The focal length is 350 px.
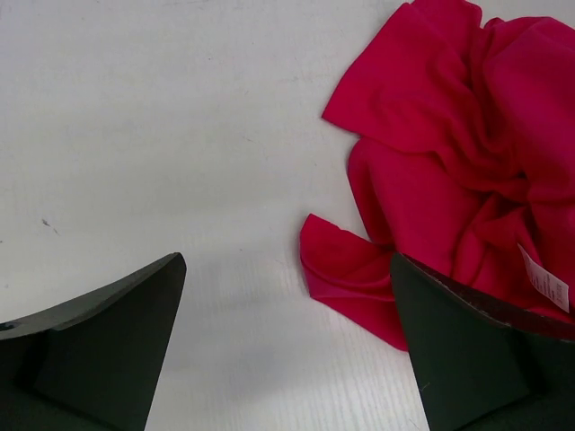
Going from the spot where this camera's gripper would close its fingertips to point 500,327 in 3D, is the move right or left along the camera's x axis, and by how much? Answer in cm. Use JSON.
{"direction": "right", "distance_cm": 4.6}

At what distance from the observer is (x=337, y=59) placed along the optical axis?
29.9 centimetres

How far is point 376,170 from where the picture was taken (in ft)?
0.86

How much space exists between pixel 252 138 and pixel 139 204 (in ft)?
0.33

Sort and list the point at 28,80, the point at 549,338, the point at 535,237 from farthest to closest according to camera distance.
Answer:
the point at 28,80
the point at 535,237
the point at 549,338

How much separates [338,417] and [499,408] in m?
0.20

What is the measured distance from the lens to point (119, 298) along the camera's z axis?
0.10 meters

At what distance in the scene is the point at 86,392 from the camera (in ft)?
0.26

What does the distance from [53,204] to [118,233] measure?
0.05 m

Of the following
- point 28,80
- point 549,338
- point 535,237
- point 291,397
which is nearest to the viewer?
point 549,338

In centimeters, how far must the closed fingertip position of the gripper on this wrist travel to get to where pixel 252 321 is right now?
12.1

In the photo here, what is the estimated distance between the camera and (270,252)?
0.26m

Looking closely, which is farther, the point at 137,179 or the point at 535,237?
the point at 137,179

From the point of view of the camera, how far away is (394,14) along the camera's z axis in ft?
0.98

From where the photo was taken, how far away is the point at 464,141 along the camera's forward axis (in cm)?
26.8

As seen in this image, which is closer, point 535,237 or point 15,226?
point 535,237

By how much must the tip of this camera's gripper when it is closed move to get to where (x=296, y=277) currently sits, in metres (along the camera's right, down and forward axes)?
(0.007, 0.024, 0.113)

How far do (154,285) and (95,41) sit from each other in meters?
0.27

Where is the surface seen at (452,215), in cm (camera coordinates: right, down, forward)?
(12.3, -0.5, 26.6)

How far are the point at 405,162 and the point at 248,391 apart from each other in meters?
0.20

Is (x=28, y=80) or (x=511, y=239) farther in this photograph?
(x=28, y=80)

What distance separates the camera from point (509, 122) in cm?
23.3

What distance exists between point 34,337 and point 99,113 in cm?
25.9

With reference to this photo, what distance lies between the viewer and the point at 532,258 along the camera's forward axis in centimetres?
21.4

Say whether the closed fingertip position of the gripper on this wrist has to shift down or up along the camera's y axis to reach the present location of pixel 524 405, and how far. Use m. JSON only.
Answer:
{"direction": "down", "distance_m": 0.017}

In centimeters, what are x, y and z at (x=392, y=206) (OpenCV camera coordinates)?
(7.2, -1.1, 24.6)

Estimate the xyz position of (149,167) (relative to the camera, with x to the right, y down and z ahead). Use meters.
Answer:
(-0.108, -0.041, 0.271)
